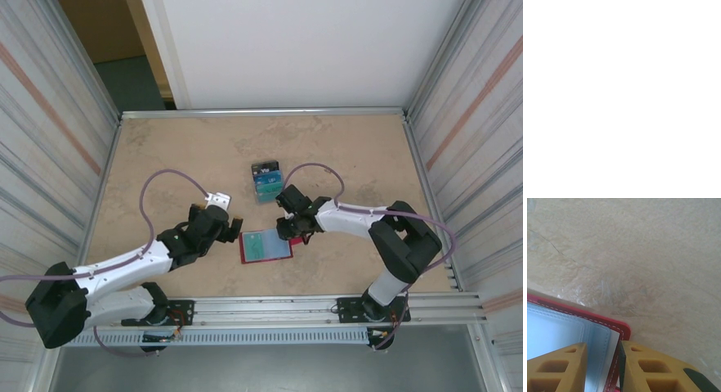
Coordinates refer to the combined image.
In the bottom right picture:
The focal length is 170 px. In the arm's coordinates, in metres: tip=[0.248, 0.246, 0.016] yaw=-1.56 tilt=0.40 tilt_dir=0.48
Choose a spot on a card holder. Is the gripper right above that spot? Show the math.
Card holder: pixel (553, 304)
Where the gripper would land: (604, 347)
Gap right in the picture ≈ -0.032 m
Gap up in the picture ≈ 0.023 m
Picture right, in the arm's axes = (cos(yaw), sin(yaw)) = (cos(-1.56), sin(-1.56)) = (0.011, -1.000)
Picture up, in the arm's axes = (-sin(yaw), cos(yaw)) = (1.000, 0.011)
Move = gap right · picture right + gap up · picture up = -0.032 · (0.011, -1.000) + 0.023 · (1.000, 0.011) = (0.023, 0.032) m
Target = tip + move = (0.248, 0.246) + (0.023, 0.032) = (0.271, 0.278) m
Distance to move = √(0.023² + 0.032²) = 0.039 m
Lined up (within 0.02 m)? 0.039 ≥ 0.02, so no
